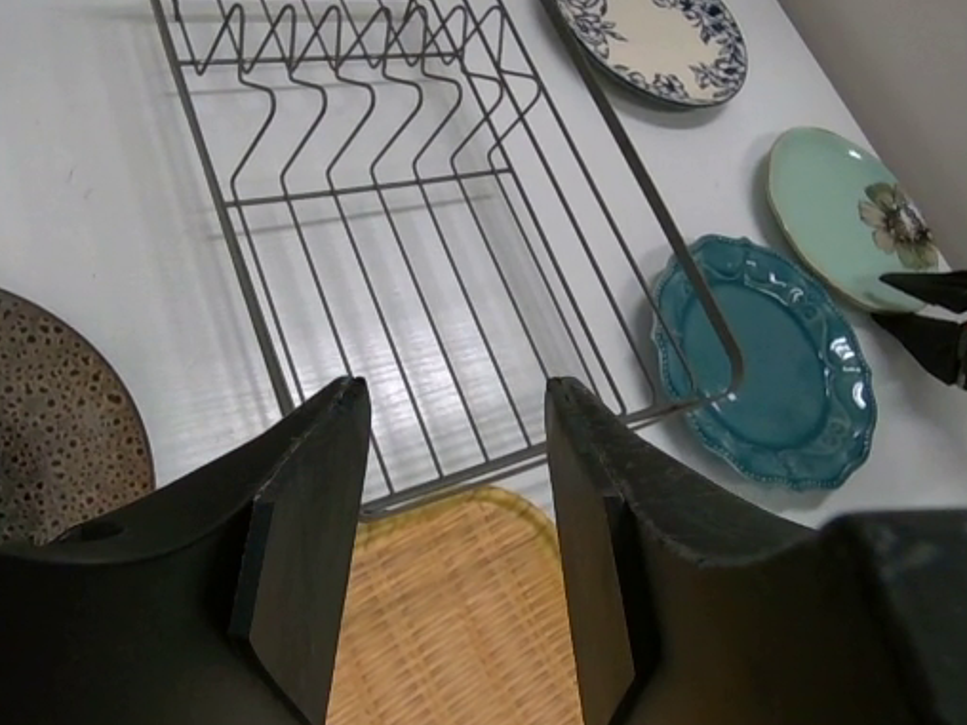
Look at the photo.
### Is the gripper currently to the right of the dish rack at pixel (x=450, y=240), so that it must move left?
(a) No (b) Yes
(b) Yes

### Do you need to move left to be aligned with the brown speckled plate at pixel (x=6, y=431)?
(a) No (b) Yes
(b) Yes

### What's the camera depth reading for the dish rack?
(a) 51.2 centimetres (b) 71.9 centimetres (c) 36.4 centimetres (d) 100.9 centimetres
(a) 51.2 centimetres

